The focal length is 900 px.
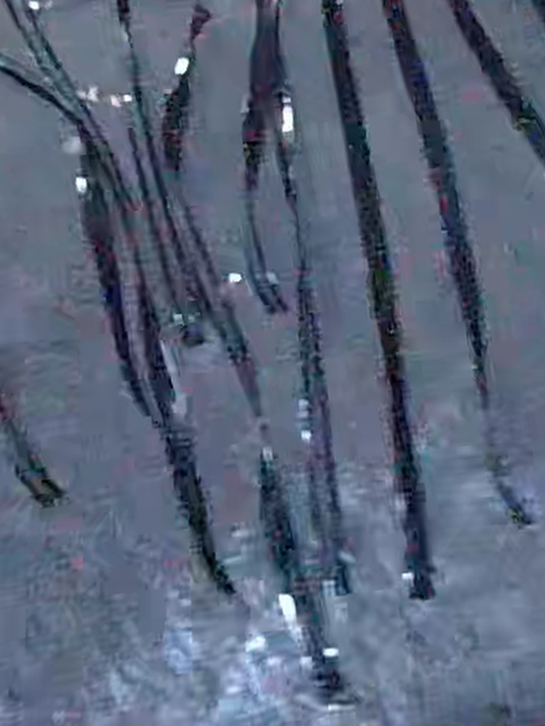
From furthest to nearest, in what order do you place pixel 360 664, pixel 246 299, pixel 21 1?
1. pixel 21 1
2. pixel 246 299
3. pixel 360 664

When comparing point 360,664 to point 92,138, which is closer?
point 360,664

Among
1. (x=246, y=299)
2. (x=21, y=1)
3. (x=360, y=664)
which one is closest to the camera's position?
(x=360, y=664)

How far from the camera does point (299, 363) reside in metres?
0.561

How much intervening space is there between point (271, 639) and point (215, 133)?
1.052ft

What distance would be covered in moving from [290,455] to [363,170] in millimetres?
195

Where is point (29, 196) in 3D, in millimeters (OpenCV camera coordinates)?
(-165, -114, 609)

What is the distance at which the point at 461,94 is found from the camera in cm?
61.0

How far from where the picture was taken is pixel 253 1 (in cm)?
65.9

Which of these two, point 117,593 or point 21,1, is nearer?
point 117,593

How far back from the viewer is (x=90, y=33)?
2.207ft

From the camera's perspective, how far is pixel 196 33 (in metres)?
0.655

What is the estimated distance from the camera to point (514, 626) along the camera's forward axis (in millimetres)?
517

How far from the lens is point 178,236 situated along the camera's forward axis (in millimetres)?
594

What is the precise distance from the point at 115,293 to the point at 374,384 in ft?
0.576

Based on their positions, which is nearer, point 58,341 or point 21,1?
point 58,341

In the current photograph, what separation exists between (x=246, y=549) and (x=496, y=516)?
5.66 inches

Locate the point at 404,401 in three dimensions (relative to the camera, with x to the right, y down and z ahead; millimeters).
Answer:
(80, 21, 550)

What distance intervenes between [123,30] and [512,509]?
0.446 metres

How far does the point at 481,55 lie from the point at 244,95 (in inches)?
6.93

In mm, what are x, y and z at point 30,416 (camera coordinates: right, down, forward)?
(-144, 28, 568)

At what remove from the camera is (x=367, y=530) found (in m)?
0.536

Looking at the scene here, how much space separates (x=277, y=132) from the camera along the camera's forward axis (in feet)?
2.010
